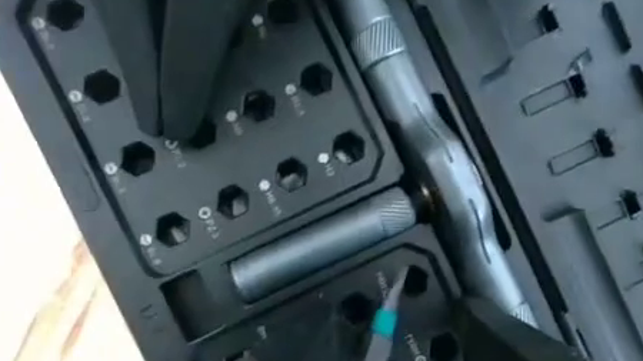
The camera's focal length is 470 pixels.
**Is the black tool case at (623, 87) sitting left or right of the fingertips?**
Right.

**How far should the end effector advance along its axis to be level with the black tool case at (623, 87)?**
3.0 centimeters.

